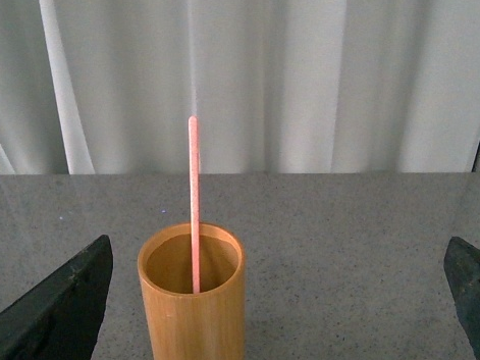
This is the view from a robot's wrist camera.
For alignment with the holder at <193, 309>, the direction of travel is left.
Looking down the gripper's axis, the fingertips are behind the holder at <193, 309> by 11.6 centimetres.
